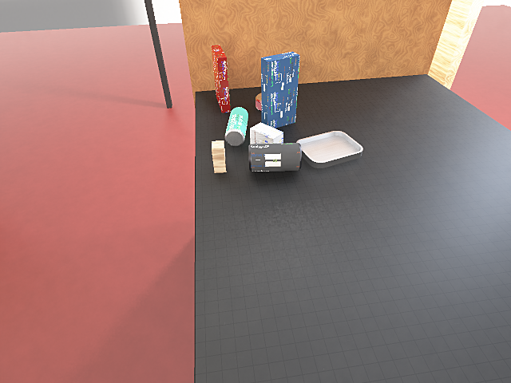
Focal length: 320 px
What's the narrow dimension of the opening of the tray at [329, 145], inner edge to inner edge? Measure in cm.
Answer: 11
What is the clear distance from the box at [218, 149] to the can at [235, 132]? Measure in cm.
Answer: 8
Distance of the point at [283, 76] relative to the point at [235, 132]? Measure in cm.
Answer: 19
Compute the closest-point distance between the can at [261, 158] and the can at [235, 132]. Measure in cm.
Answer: 7
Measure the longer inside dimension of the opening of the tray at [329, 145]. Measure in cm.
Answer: 14
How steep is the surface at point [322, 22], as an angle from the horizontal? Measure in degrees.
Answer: 90
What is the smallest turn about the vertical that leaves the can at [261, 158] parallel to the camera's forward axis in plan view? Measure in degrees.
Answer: 90
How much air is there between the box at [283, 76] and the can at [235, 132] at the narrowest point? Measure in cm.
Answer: 4
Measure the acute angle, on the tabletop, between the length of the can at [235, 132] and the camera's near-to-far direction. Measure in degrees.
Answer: 4
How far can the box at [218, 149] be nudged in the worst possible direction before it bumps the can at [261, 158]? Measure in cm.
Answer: 6
